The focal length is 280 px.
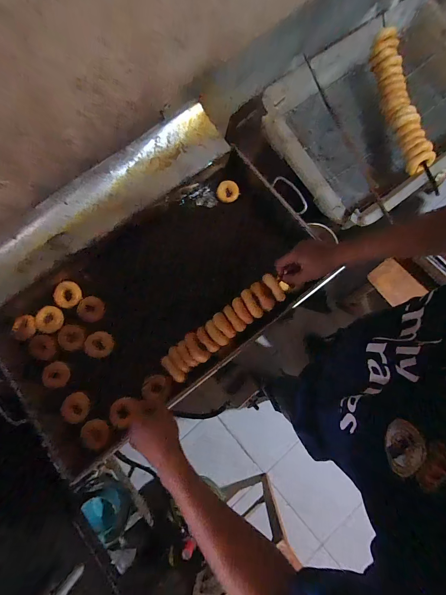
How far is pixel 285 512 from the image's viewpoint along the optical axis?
1321mm

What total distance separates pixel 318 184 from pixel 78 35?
24.18 inches

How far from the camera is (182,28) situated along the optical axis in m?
0.629

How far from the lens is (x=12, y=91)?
516mm

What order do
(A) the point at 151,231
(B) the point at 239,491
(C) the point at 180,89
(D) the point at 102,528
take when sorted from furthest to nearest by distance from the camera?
(B) the point at 239,491 > (D) the point at 102,528 > (A) the point at 151,231 > (C) the point at 180,89

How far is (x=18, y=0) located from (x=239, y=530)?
2.771 ft

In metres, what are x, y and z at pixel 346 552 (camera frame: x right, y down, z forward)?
(0.563, 1.162, 1.245)

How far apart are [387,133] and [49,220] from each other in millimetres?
990

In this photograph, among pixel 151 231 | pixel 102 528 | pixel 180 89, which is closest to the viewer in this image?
pixel 180 89

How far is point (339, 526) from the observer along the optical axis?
1307 millimetres

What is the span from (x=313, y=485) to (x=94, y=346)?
131.3 cm

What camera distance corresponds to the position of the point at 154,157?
0.803 m

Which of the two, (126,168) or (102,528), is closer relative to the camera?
(126,168)

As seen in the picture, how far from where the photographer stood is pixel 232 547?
36.9 cm

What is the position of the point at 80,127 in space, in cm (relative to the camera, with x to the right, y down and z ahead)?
(-31.3, -37.3, 64.2)

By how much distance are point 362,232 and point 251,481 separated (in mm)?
1299

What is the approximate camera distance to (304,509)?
134.1 centimetres

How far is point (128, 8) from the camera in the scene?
543 mm

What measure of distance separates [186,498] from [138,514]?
103.1 cm

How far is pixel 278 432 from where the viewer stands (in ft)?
4.939

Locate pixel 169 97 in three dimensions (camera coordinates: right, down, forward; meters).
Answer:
(-0.136, -0.512, 0.745)

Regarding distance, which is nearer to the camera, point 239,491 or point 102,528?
point 102,528

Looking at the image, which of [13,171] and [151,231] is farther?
[151,231]
